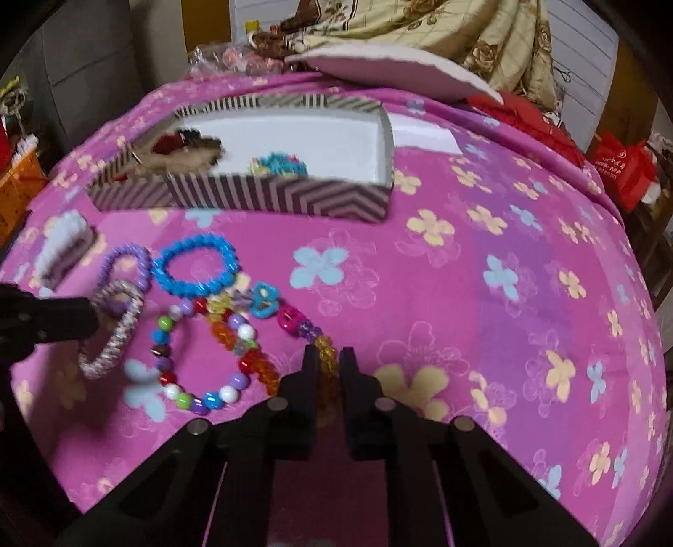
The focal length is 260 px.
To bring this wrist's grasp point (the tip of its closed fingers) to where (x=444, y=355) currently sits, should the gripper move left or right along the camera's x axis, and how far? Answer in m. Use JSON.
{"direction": "right", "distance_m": 0.069}

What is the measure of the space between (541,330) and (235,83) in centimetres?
81.8

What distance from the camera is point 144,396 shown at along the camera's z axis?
115mm

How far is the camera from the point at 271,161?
0.752ft

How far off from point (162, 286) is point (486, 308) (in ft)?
0.738

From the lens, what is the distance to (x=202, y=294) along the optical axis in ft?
0.494

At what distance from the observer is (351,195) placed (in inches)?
6.77

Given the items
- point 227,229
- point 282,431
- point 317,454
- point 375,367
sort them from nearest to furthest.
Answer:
point 282,431
point 317,454
point 375,367
point 227,229

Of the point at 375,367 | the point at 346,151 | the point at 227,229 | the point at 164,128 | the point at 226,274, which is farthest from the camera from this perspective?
the point at 164,128

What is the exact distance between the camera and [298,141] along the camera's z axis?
26.8 cm

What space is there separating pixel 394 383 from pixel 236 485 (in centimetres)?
10.1

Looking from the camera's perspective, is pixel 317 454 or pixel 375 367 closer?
pixel 317 454

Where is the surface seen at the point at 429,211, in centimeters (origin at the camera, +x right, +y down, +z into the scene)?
(9.2, -6.8, 20.6)

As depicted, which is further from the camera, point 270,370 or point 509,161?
point 509,161

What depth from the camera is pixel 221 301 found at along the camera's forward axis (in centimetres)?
14.7

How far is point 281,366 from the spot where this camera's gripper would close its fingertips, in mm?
25

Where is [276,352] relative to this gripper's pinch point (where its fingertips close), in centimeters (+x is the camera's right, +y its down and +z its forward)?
(-2.8, -0.1, 0.7)

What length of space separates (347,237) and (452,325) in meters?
0.095

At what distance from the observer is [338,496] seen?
9.5 cm

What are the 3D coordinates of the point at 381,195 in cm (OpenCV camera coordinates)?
(3.9, -6.4, 16.8)

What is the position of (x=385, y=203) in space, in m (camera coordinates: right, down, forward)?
(0.043, -0.060, 0.173)

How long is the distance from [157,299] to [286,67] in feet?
2.998

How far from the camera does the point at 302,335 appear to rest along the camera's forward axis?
0.461ft

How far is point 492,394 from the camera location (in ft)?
0.395

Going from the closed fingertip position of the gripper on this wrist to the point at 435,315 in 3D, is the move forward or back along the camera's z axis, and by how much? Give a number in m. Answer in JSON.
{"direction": "forward", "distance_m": 0.022}

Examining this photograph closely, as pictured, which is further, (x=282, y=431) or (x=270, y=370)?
(x=270, y=370)
